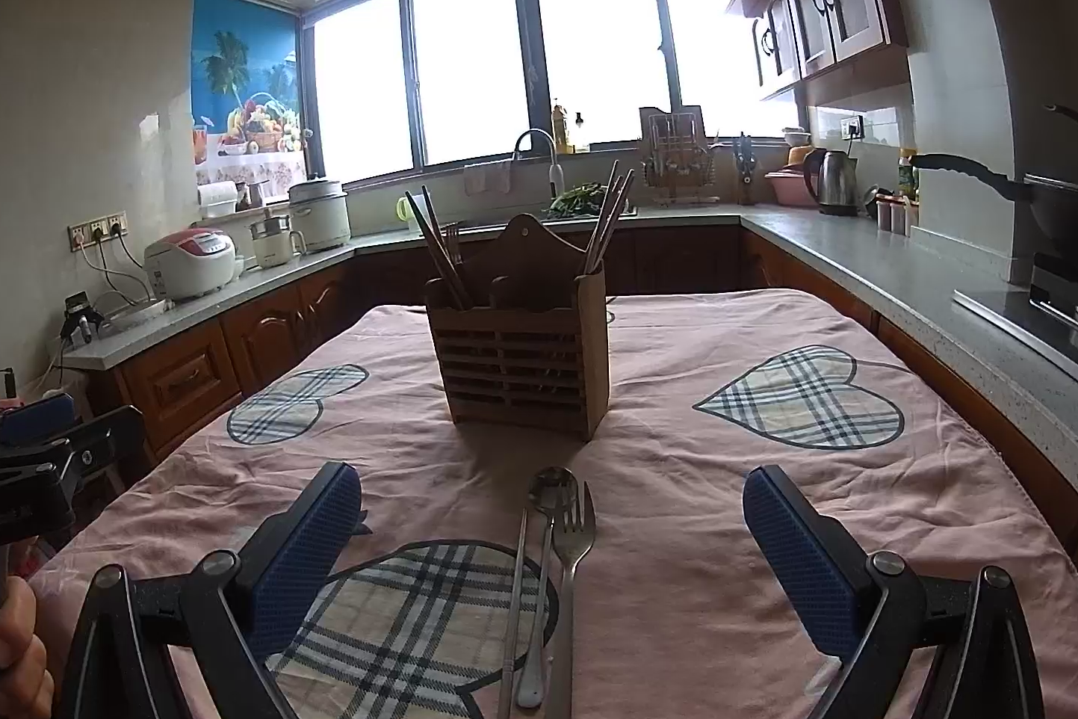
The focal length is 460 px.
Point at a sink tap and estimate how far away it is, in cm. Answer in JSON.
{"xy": [553, 171], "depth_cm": 186.8}
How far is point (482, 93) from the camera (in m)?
2.134
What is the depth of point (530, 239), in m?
0.416
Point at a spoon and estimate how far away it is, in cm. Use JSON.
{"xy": [545, 485], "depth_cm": 31.3}
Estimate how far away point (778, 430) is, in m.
0.349
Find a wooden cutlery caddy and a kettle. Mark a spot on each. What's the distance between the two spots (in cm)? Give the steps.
Wooden cutlery caddy: pixel (524, 356), depth: about 38.6 cm
Kettle: pixel (836, 195), depth: about 129.5 cm
Difference in the image plane: about 110.7 cm
Depth difference = 129.5 - 38.6 = 90.9 cm
Total distance = sqrt(difference in the image plane^2 + depth difference^2) = sqrt(110.7^2 + 90.9^2) = 143.2 cm
